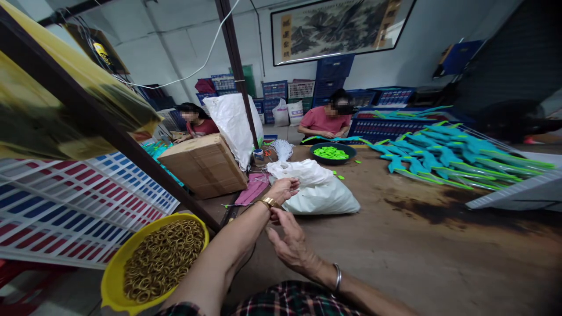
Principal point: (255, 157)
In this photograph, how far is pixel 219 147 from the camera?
1.948 ft

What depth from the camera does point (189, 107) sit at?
3.797ft

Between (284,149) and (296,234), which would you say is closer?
(296,234)

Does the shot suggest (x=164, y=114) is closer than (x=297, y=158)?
No

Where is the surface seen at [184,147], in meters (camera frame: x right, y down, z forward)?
(-0.328, -0.058, 0.627)

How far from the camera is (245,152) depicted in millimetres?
961

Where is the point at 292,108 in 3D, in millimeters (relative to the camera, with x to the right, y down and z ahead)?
(884, -1555, 3290)

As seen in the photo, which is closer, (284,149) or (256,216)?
(256,216)

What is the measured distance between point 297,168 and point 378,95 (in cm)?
384.6

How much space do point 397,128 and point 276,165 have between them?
1506 mm

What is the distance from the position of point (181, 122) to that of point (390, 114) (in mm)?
4673

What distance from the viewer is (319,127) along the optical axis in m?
1.401

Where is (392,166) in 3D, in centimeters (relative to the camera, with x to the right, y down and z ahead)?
(86.3, 8.0, 85.9)

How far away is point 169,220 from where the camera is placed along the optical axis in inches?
23.99

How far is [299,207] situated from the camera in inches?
21.99

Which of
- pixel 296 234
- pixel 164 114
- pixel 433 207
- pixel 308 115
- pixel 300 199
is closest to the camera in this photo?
pixel 296 234

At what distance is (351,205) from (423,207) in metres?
0.369

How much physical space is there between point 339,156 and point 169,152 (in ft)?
3.557

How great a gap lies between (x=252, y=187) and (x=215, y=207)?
0.244 m

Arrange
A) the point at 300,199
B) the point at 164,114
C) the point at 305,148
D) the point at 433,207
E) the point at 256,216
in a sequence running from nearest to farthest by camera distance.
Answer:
the point at 256,216 → the point at 300,199 → the point at 433,207 → the point at 305,148 → the point at 164,114

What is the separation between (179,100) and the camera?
455.4 centimetres

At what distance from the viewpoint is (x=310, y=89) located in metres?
3.109

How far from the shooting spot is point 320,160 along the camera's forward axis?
3.378 ft
